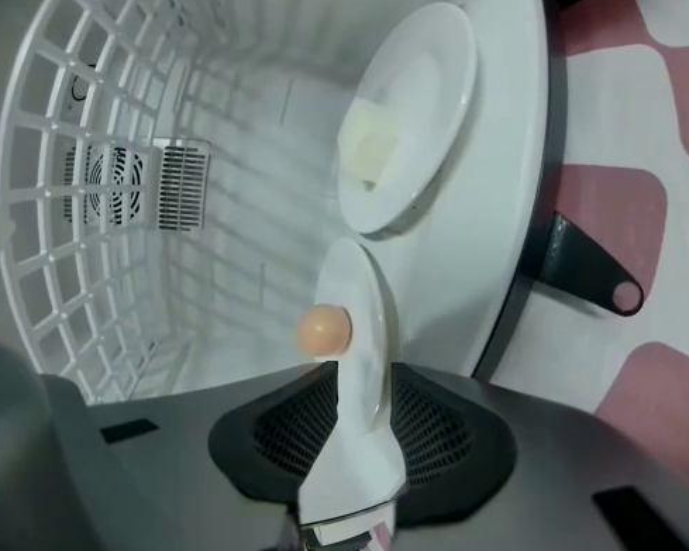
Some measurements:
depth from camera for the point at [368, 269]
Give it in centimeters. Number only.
13.8
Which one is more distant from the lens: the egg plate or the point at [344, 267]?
point at [344, 267]
